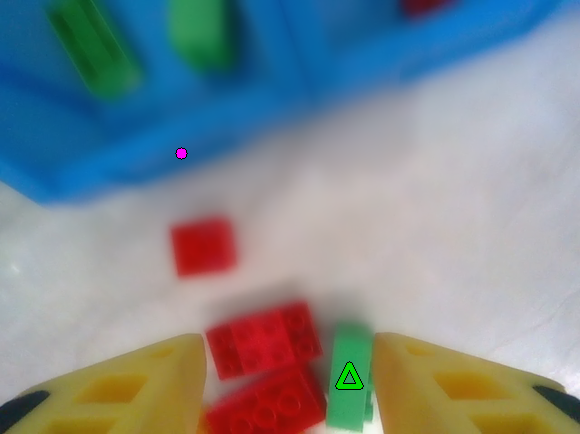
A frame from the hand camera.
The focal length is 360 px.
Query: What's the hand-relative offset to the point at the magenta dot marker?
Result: 5.5 centimeters left, then 2.0 centimeters up, then 11.7 centimeters forward.
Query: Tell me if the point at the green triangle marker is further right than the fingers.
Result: Yes.
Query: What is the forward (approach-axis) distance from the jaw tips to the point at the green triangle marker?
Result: Around 6.1 centimeters.
